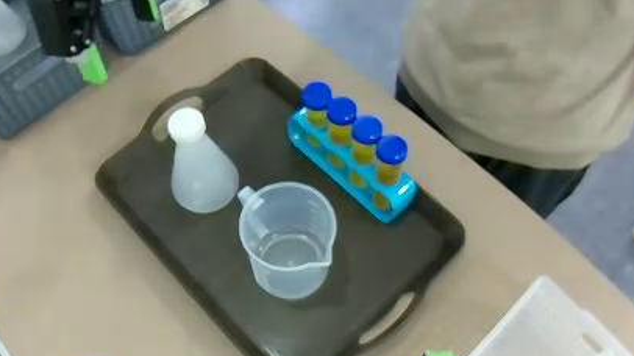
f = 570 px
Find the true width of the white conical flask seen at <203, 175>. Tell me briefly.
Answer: Around 7 centimeters, I'd say.
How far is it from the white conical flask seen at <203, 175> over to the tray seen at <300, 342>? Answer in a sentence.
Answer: I get 22 centimeters.
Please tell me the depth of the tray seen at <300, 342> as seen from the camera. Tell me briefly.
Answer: Depth: 62 centimeters.
